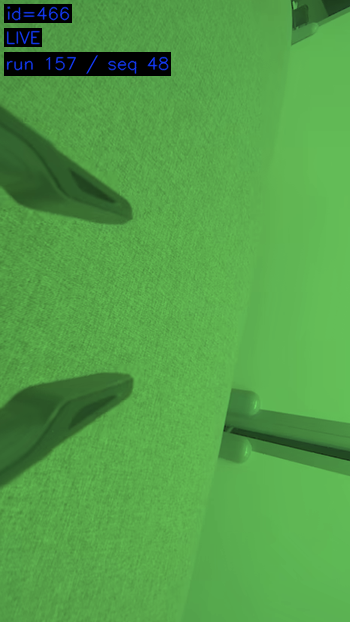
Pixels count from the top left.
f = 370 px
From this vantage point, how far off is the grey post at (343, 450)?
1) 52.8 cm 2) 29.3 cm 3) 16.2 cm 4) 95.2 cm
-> 1
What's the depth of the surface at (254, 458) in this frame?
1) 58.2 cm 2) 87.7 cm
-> 1
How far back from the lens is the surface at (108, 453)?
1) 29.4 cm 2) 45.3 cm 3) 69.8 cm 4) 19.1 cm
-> 4
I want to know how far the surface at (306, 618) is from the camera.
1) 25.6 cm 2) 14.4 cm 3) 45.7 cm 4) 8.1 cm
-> 3
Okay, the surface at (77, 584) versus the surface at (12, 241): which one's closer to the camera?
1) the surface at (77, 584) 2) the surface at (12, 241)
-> 2
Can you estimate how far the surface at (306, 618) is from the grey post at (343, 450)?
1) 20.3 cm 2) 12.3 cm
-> 1
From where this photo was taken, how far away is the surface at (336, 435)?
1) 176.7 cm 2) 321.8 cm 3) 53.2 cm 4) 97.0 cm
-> 3
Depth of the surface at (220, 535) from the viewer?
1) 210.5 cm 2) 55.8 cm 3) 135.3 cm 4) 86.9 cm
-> 2
